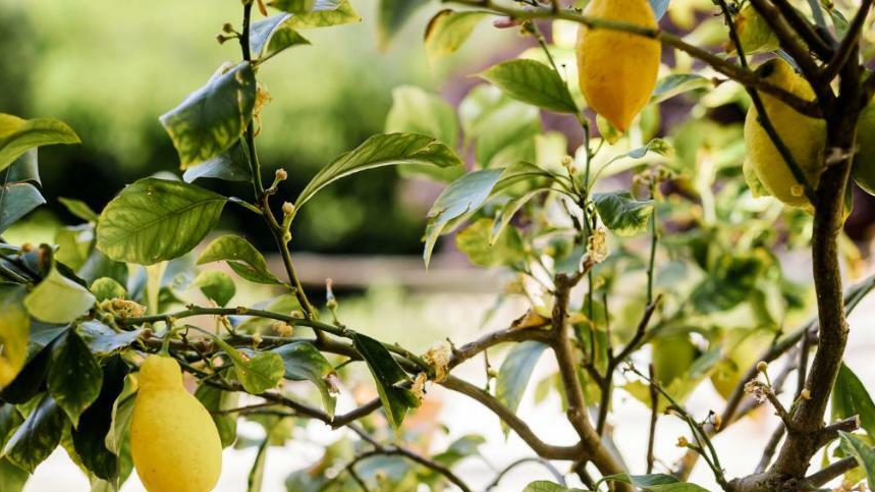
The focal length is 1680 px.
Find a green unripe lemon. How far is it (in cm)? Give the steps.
Location: (790, 134)
Opposite edges: (778, 59), (788, 204)
Span in the image = sqrt((788 - 778)**2 + (204 - 59)**2) = 145 px
Actual span ~ 8.4 cm
Depth = focal length * actual span / span in the image = 1680 * 8.4 / 145 = 97.3 cm
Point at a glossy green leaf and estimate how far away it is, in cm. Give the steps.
Location: (157, 221)
Opposite edges: (98, 237), (224, 201)
Span in the image = sqrt((224 - 98)**2 + (237 - 201)**2) = 131 px
Actual span ~ 8.0 cm
Depth = focal length * actual span / span in the image = 1680 * 8.0 / 131 = 102.6 cm
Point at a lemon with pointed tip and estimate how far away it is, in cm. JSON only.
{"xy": [173, 438], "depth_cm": 97.6}
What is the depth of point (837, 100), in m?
0.879
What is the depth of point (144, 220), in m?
1.015
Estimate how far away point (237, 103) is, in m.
0.925
